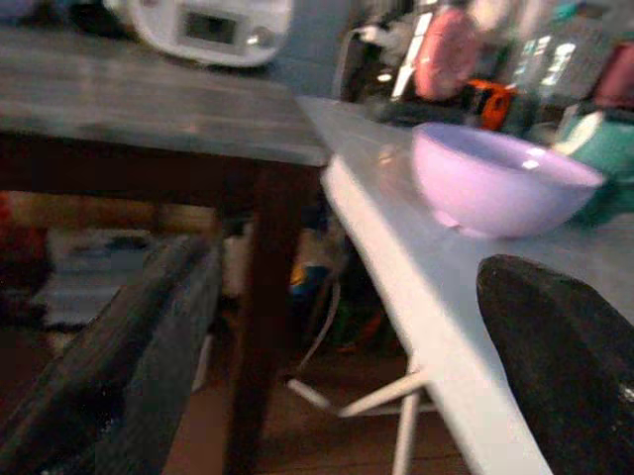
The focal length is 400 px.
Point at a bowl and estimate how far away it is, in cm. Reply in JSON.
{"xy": [500, 178], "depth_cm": 26.3}
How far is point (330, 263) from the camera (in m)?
0.85
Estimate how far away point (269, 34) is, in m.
0.70
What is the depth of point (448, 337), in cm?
20.8
